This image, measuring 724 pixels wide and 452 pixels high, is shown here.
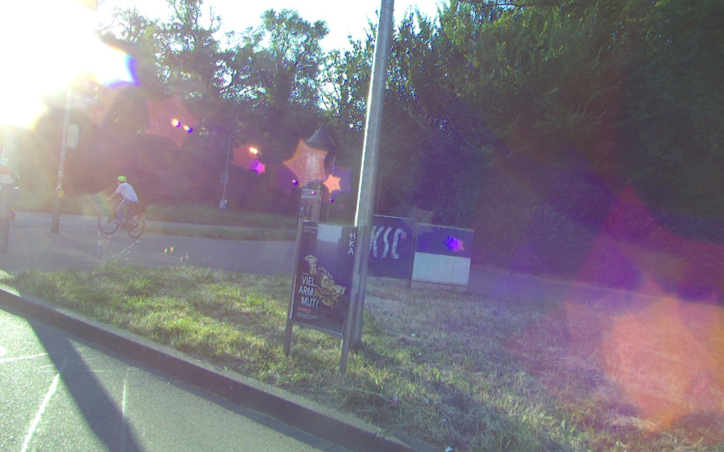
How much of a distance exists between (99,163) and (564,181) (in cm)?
3692

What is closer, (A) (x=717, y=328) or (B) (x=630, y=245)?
(A) (x=717, y=328)

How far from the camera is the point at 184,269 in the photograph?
8.53 meters

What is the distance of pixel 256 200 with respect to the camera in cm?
5349

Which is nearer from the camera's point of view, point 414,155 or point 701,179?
point 701,179

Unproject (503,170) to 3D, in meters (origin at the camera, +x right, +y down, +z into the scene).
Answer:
(4.79, -1.82, 16.42)

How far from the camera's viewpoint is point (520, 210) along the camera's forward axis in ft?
50.1

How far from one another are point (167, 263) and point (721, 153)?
43.5 feet

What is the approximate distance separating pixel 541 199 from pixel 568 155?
154cm

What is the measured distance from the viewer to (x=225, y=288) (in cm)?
747

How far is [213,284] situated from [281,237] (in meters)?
12.1

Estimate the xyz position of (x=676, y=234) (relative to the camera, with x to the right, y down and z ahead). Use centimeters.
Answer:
(868, 23, 1330)

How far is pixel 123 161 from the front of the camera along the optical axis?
1574 inches

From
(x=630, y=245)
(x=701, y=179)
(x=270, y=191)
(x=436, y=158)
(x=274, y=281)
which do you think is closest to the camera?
(x=274, y=281)

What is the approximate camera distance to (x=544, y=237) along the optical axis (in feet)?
48.5

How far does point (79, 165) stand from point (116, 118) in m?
5.83

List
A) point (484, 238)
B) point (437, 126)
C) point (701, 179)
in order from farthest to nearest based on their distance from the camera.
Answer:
point (437, 126), point (484, 238), point (701, 179)

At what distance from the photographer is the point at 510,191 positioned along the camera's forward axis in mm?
15500

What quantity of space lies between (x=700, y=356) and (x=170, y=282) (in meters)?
7.22

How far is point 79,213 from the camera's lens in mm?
21711

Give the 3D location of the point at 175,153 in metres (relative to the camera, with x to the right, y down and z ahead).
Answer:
(-15.73, -5.91, 41.38)

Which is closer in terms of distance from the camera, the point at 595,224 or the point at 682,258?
the point at 682,258

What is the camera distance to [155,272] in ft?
26.1
